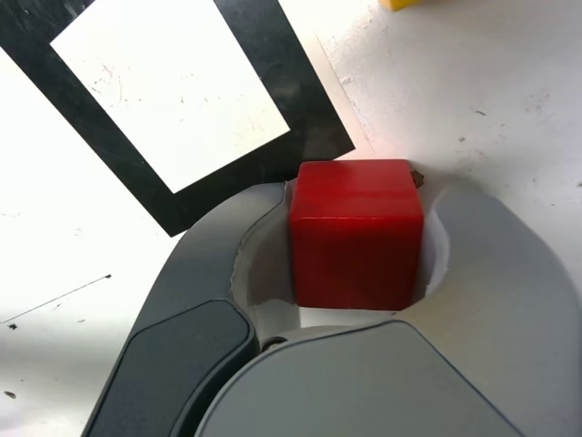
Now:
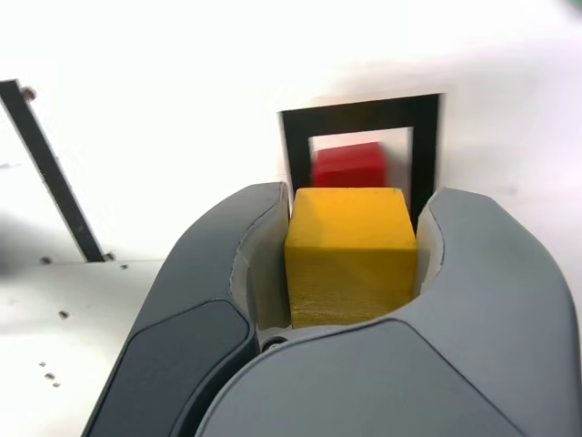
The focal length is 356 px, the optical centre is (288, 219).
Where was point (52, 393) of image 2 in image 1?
out of view
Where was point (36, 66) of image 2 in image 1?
out of view
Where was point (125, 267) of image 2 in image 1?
[14, 326]
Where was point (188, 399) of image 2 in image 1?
on the gripper
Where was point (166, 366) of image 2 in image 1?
on the gripper
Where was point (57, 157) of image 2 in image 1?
out of view
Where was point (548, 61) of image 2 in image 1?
out of view
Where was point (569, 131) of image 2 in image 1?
out of view
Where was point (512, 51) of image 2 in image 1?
out of view
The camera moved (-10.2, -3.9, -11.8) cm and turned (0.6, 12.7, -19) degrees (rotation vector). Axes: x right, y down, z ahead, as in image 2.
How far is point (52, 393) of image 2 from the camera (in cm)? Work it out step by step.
Same point in image 1: out of view, so can't triangulate
Depth ~ 42.7 cm
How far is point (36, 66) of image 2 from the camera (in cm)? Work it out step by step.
Same point in image 1: out of view, so can't triangulate
Depth ~ 22.7 cm
